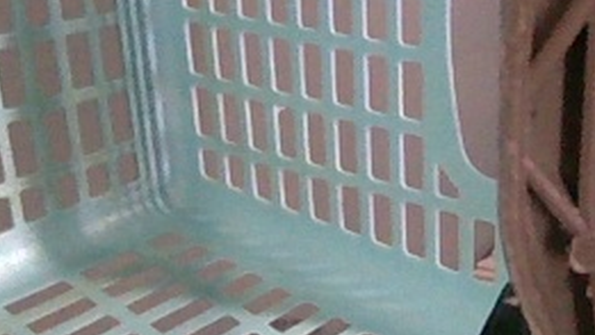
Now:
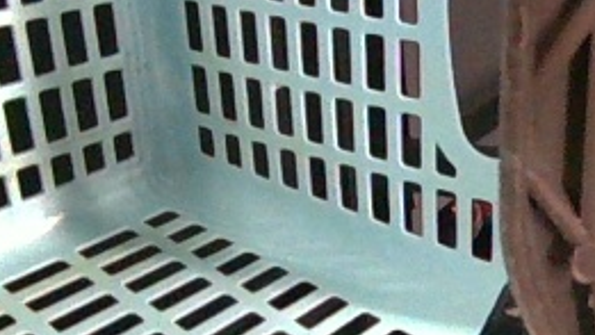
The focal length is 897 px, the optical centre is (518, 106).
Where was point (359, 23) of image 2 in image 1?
[361, 45]
